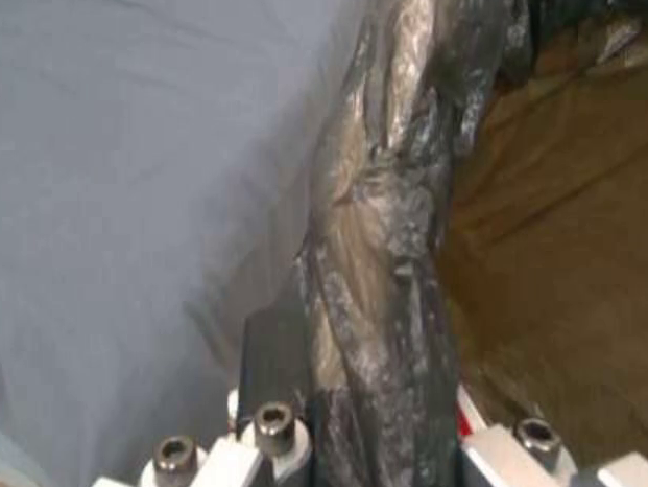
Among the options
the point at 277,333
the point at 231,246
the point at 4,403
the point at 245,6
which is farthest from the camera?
the point at 245,6

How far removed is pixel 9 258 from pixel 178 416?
5.89 inches

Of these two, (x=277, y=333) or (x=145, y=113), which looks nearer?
(x=277, y=333)

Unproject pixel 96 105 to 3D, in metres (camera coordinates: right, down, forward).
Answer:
(-0.209, -0.095, 0.461)

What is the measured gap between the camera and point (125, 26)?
56.2 centimetres

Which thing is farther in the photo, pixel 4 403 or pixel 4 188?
pixel 4 188

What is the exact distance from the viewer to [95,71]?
0.496m

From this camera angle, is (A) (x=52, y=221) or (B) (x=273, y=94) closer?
(A) (x=52, y=221)

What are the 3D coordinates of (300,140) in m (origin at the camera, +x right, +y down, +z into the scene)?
(-0.024, -0.073, 0.495)

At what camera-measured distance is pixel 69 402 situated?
29.2 centimetres

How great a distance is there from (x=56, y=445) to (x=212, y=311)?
114mm

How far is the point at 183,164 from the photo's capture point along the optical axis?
412 mm

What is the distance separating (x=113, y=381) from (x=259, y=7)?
1.362 ft

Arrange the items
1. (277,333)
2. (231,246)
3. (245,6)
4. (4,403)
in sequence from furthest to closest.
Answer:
(245,6)
(231,246)
(4,403)
(277,333)

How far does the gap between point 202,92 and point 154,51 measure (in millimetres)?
85

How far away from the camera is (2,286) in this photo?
0.319m

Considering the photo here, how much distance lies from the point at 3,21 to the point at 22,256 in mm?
327

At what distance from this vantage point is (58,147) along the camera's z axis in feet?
1.365

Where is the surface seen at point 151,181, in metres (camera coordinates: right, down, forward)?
(-0.135, -0.036, 0.396)

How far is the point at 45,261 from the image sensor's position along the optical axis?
335mm

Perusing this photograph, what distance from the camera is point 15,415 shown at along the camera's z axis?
301 mm

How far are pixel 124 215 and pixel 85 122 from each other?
0.115 m

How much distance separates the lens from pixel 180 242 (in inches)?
14.09
